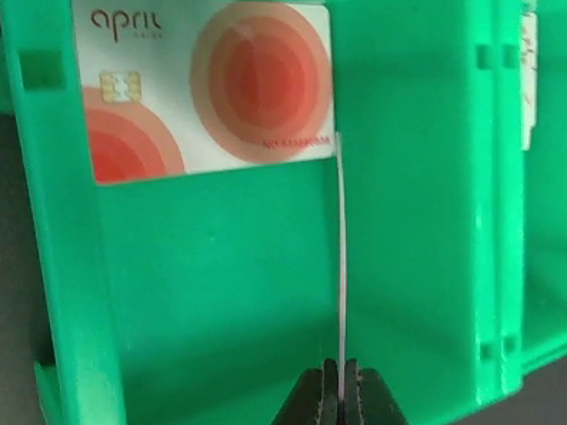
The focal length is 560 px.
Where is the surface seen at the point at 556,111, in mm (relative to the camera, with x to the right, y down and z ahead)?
(131, -48, 258)

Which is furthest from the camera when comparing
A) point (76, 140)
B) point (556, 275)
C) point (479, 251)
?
point (556, 275)

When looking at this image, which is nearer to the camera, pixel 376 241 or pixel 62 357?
pixel 62 357

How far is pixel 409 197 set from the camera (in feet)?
0.592

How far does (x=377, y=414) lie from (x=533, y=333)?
0.692ft

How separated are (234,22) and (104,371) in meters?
0.117

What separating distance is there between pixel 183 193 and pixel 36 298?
2.19 inches

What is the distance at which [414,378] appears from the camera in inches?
7.54

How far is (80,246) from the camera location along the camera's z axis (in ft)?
0.356

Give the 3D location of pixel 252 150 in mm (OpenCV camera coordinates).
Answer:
(-10, -21, 194)

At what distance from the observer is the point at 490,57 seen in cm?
15.3

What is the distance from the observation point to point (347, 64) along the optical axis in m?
0.198

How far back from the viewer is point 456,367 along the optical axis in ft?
0.569

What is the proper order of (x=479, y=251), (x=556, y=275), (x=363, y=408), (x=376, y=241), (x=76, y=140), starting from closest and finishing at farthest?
(x=363, y=408) < (x=76, y=140) < (x=479, y=251) < (x=376, y=241) < (x=556, y=275)

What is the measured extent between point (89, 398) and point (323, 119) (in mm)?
127

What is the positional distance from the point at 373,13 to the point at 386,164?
5.0 cm

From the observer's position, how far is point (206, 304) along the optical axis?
8.11 inches

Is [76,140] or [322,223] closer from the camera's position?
[76,140]

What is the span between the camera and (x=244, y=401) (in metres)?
0.215

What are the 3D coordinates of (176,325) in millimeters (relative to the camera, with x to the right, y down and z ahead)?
(-37, 40, 201)

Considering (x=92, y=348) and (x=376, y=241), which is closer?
(x=92, y=348)

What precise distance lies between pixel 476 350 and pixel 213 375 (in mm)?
96

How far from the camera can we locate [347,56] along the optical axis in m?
0.197
